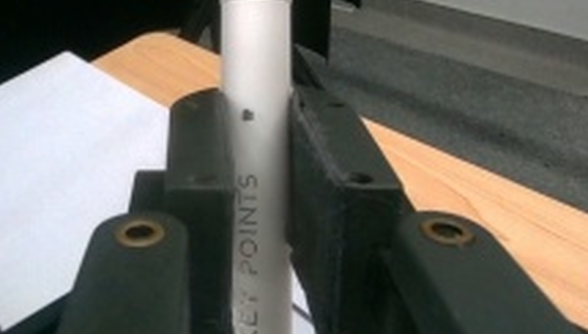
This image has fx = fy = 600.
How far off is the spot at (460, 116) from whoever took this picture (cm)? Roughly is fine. 146cm
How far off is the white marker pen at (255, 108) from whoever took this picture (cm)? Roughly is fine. 10cm
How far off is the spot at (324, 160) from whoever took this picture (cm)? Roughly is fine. 9cm
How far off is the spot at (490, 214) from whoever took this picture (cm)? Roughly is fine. 37cm
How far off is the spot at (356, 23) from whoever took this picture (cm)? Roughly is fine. 184cm
